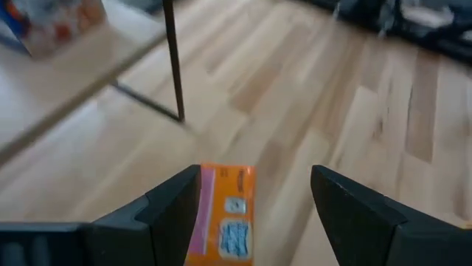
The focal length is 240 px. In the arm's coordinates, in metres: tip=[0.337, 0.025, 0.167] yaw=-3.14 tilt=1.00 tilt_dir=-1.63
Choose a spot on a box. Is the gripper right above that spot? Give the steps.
Box: at (41, 23)
Where the gripper would land: (229, 255)
Error right in the image: about -0.147 m
Error up in the image: about 0.108 m
Image right, in the arm's axes = (cos(yaw), sin(yaw)) = (cos(-3.14), sin(-3.14)) = (-1.000, -0.002)
Image up, in the arm's axes = (-sin(yaw), cos(yaw)) = (0.002, -1.000)
Move = error right * image right + error up * image up = -0.147 * (-1.000, -0.002) + 0.108 * (0.002, -1.000) = (0.147, -0.108) m
Target = tip + move = (0.337, 0.025) + (0.147, -0.108) = (0.484, -0.083) m
Length of the move = sqrt(0.147^2 + (-0.108)^2) = 0.182 m
Lined up (within 0.02 m)? 0.182 >= 0.02, so no
